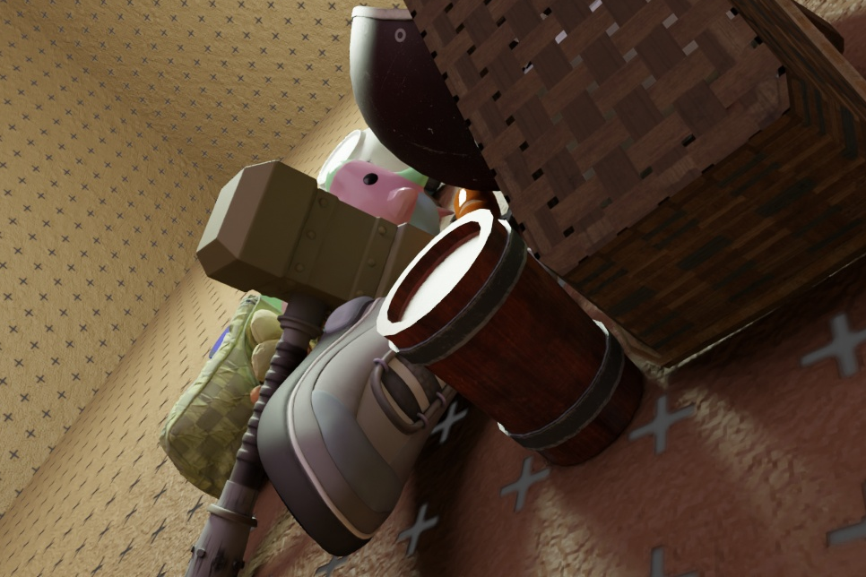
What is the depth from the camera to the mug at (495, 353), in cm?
41.9
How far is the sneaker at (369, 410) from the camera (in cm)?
48.2
